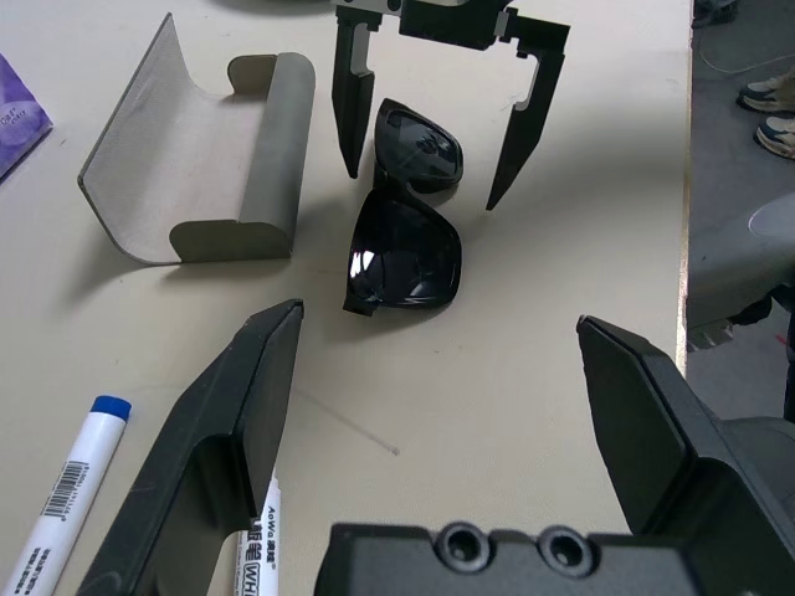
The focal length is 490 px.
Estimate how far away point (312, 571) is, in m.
0.165
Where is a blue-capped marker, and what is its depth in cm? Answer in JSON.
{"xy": [42, 559], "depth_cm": 16.0}
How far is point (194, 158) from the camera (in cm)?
29.7
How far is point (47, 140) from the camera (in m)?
0.317
